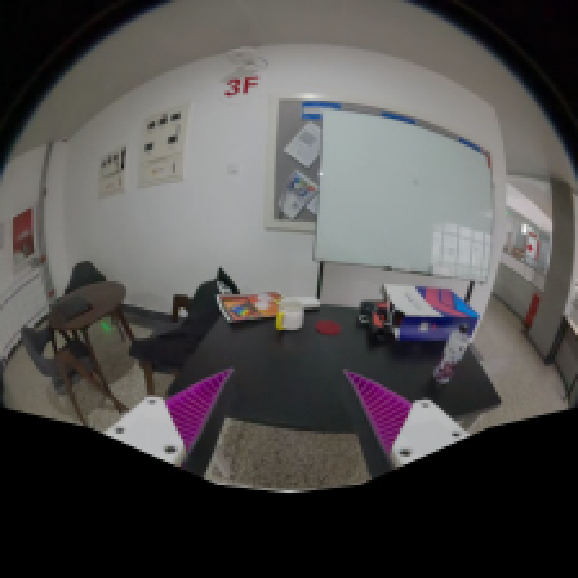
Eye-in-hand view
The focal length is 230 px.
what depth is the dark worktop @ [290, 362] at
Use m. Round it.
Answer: Roughly 0.62 metres
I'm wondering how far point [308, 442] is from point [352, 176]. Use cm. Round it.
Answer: Roughly 150 centimetres
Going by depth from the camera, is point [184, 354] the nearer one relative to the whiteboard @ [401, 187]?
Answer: Yes
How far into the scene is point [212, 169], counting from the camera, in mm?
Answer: Roughly 1476 millimetres
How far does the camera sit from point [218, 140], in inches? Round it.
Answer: Roughly 54 inches
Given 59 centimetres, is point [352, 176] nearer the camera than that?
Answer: No
